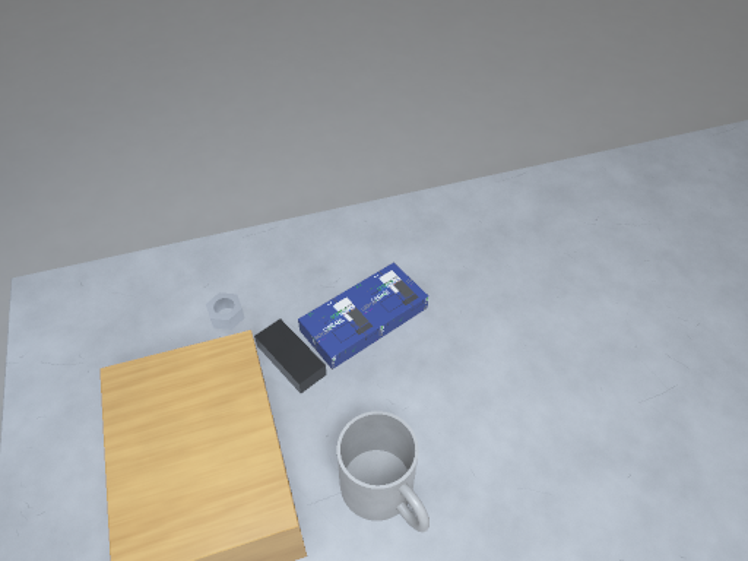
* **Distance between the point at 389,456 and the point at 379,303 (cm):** 18.1 centimeters
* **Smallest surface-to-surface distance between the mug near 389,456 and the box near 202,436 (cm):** 4.6 centimeters
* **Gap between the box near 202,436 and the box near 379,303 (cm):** 6.5 centimeters
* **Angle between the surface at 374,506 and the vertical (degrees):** 0 degrees
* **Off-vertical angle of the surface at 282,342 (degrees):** 90 degrees
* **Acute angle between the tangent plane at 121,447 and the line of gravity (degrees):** 90 degrees
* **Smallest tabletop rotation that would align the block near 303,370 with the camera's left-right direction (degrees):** 48 degrees
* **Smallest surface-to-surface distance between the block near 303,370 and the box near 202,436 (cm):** 1.7 centimeters
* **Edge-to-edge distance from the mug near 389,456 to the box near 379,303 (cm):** 10.3 centimeters
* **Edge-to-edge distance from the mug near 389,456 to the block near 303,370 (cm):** 9.4 centimeters
